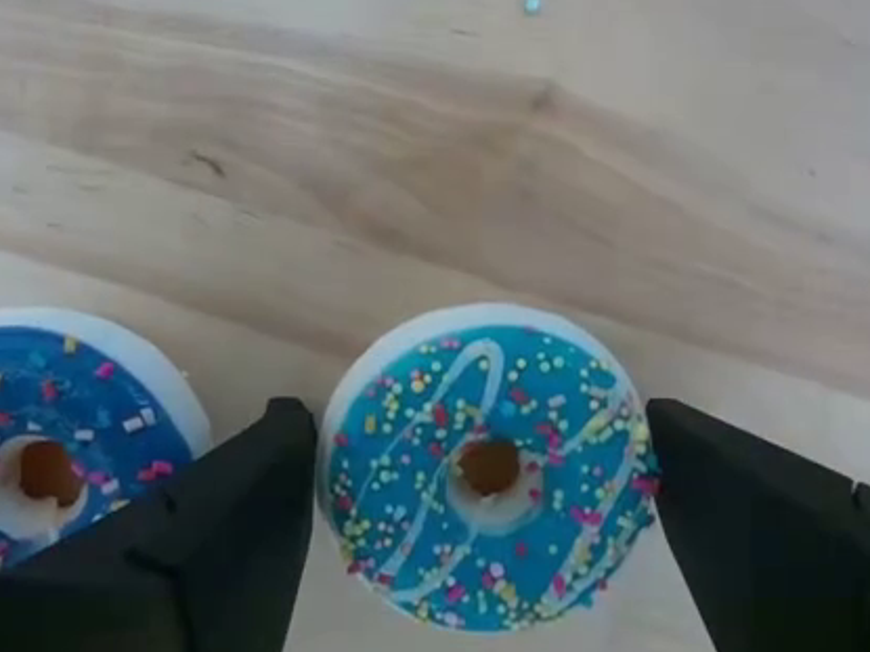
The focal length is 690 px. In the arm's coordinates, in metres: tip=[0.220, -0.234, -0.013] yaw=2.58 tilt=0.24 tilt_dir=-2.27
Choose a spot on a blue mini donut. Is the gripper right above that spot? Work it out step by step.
Blue mini donut: at (487, 370)
Where the gripper would land: (485, 425)
Gap right in the image ~ -0.003 m
Gap up in the image ~ 0.014 m
Image right, in the arm's axes = (cos(yaw), sin(yaw)) = (cos(2.58), sin(2.58)) = (-0.846, 0.533)
Image up, in the arm's axes = (-sin(yaw), cos(yaw)) = (-0.533, -0.846)
Move = gap right * image right + gap up * image up = -0.003 * (-0.846, 0.533) + 0.014 * (-0.533, -0.846) = (-0.005, -0.013) m
New position = tip + move = (0.220, -0.234) + (-0.005, -0.013) = (0.215, -0.247) m
Distance to move = sqrt((-0.005)**2 + (-0.013)**2) = 0.014 m
Lined up (within 0.02 m)? 0.014 < 0.02, so yes
